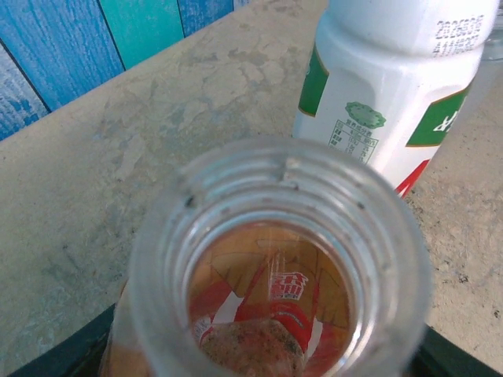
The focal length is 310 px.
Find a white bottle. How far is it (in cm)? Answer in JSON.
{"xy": [394, 64], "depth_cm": 8.4}
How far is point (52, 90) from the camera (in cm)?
30.9
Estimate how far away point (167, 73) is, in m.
0.339
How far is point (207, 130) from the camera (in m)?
0.288
